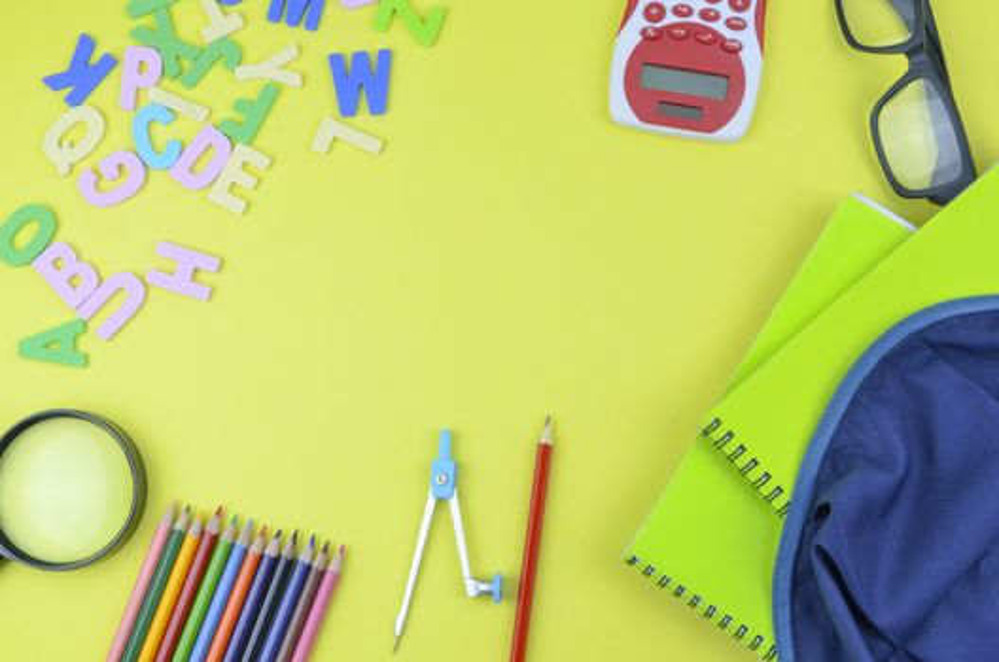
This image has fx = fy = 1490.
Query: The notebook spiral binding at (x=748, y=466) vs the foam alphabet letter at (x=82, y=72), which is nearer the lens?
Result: The notebook spiral binding.
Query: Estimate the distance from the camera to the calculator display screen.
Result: 712 millimetres.
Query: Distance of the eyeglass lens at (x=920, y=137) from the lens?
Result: 685 millimetres.
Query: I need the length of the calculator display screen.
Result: 41 millimetres.
